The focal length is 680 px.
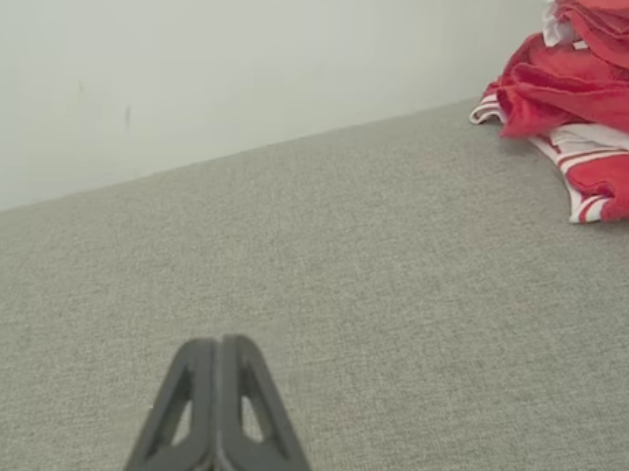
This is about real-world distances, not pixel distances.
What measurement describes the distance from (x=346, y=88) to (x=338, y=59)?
27 millimetres

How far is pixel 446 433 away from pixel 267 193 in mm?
217

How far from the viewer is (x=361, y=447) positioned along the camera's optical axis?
0.772ft

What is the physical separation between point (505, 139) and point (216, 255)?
18.8cm

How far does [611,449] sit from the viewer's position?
0.22 meters

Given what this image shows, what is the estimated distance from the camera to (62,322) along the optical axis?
325 mm

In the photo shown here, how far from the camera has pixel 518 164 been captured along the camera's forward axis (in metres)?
0.39

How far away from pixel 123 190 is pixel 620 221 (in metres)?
0.31

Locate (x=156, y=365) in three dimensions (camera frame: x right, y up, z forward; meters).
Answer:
(-0.070, -0.057, 0.287)

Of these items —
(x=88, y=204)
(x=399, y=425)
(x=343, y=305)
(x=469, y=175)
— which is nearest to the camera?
(x=399, y=425)

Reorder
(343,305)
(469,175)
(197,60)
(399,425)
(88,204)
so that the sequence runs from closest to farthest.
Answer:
(399,425) < (343,305) < (469,175) < (88,204) < (197,60)

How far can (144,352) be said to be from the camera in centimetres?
29.5

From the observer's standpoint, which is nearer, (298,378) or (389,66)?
(298,378)

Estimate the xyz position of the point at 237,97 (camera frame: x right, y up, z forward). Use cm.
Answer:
(-7.2, 12.6, 64.1)

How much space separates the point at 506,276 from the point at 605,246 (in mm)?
46

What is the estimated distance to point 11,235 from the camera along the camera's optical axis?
43.8cm

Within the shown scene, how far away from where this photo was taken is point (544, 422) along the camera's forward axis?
234 millimetres

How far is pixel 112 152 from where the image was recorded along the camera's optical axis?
25.63 inches

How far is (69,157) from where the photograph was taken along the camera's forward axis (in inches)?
25.55

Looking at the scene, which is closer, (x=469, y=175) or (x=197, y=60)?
(x=469, y=175)

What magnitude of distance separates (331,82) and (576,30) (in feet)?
0.88

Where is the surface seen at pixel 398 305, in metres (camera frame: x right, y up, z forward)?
(0.037, -0.031, 0.297)

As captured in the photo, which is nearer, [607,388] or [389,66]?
[607,388]
